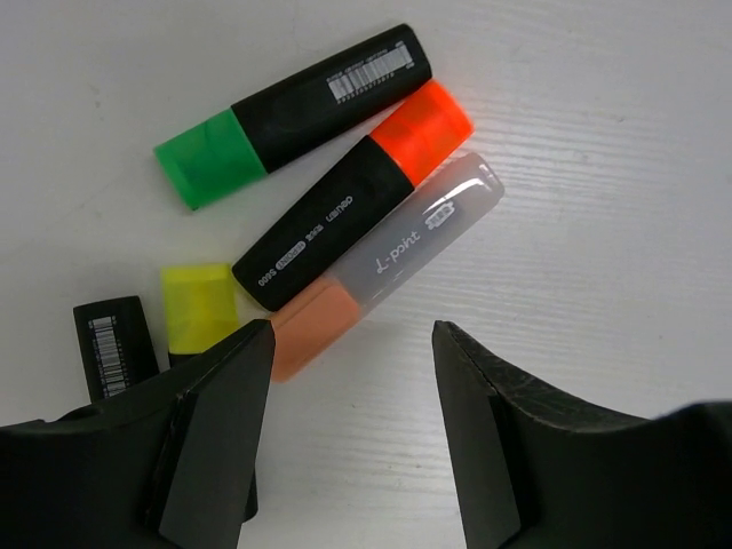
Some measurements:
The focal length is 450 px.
Q: Determine the axial distance between the fingertips and the yellow cap. Report lengths in inches. Format: JSON
A: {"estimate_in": 0.5}
Q: Could you work out how far sideways the hand needs to shift to line up with the yellow cap? Report lengths in inches. Format: JSON Positive means right.
A: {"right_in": -2.2}
